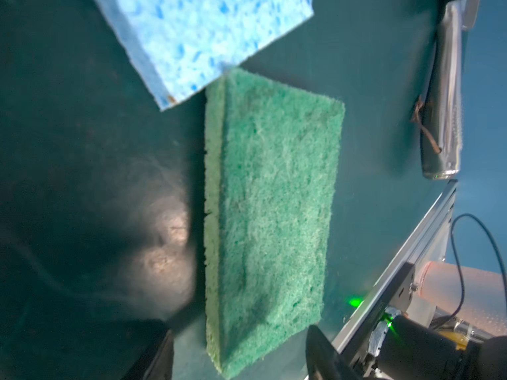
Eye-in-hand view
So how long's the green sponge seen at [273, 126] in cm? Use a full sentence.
The physical length of the green sponge seen at [273, 126] comes to roughly 12.0 centimetres.
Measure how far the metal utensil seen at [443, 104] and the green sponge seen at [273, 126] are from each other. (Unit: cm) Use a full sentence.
The real-world distance between the metal utensil seen at [443, 104] and the green sponge seen at [273, 126] is approximately 21.4 centimetres.
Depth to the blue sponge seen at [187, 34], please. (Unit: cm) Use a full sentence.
From the viewpoint of this photo, the blue sponge seen at [187, 34] is 6.5 centimetres away.
